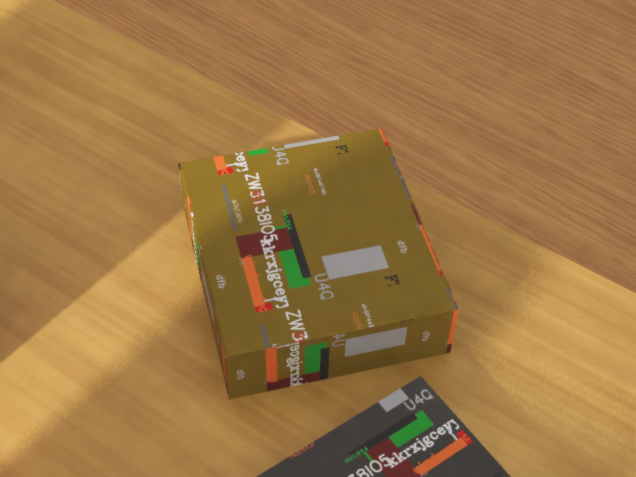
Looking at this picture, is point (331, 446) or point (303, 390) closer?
point (331, 446)

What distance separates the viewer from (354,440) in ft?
1.087

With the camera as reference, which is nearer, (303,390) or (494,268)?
(303,390)

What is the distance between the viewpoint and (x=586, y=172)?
1.279m

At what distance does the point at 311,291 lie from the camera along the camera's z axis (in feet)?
1.163

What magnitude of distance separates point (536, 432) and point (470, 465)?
0.121 feet

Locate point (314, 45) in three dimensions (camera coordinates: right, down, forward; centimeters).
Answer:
(-0.5, -26.0, 142.4)

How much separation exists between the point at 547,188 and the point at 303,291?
95.2 centimetres

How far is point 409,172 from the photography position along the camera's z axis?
4.181 ft

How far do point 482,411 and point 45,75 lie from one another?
0.793ft

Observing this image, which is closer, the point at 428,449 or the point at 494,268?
the point at 428,449

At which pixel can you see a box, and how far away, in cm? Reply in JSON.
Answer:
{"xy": [314, 262], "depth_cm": 36.2}

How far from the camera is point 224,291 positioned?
35.4cm

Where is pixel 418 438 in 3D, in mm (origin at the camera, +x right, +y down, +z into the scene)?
(32, 63, 332)

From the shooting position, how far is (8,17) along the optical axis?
0.488m

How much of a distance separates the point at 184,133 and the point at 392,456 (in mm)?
177

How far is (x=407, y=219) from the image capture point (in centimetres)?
37.6

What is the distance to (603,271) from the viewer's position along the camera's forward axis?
3.874 ft
